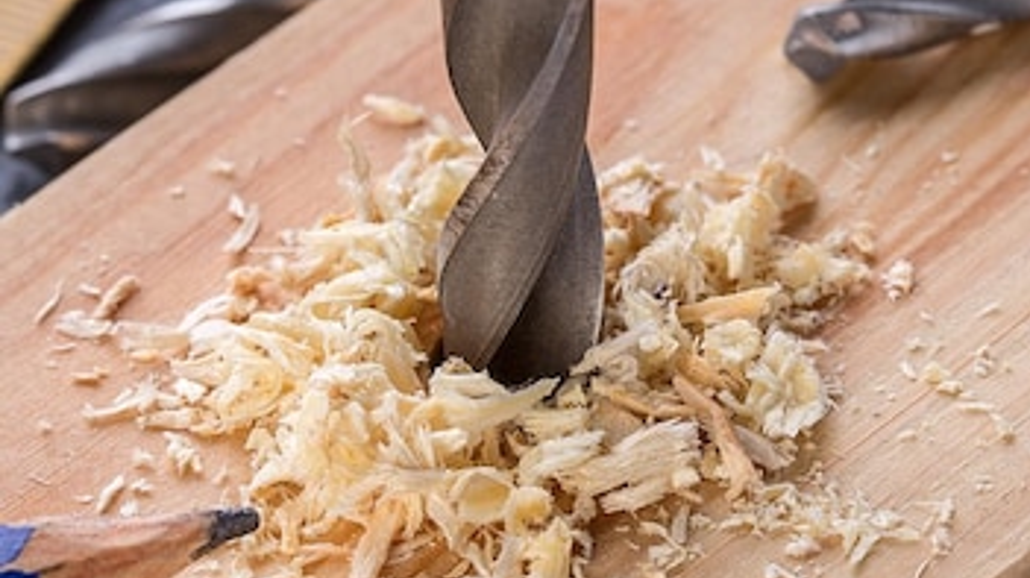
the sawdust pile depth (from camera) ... 27 cm.
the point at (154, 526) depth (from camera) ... 27 cm.
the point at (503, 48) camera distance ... 26 cm.
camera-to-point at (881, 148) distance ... 30 cm.
